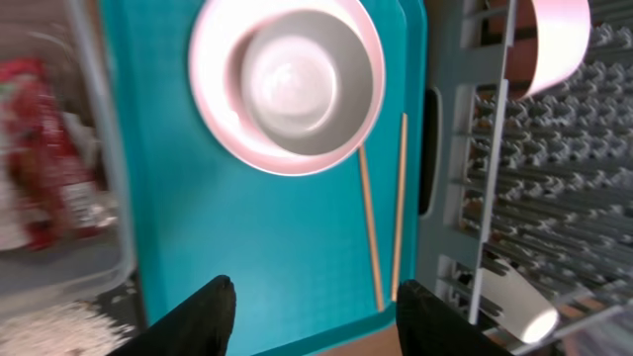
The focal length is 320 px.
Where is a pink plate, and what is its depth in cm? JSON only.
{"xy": [227, 25], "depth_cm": 27.4}
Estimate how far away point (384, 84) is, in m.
0.333
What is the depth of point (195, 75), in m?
0.266
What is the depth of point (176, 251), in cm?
30.2
